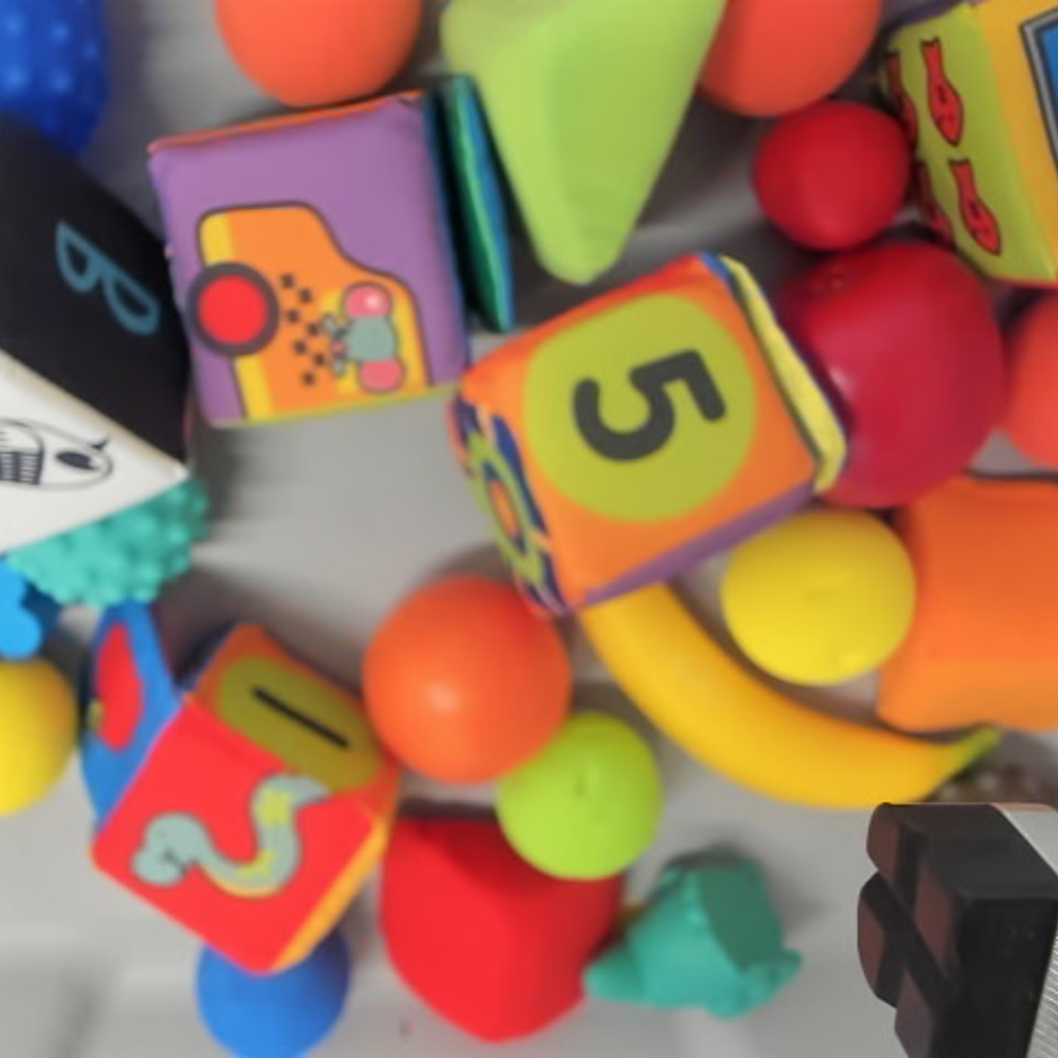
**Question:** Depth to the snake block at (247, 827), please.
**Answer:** 365 mm.

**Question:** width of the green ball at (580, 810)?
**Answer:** 59 mm.

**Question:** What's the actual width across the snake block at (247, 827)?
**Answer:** 82 mm.

